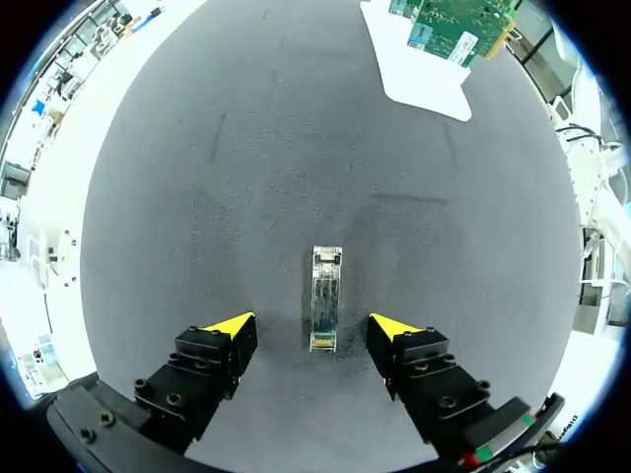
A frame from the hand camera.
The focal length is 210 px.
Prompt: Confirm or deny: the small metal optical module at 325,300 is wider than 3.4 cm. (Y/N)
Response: N.

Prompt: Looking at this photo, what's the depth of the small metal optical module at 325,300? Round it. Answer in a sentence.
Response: The range from the camera to the small metal optical module at 325,300 is 11 cm.

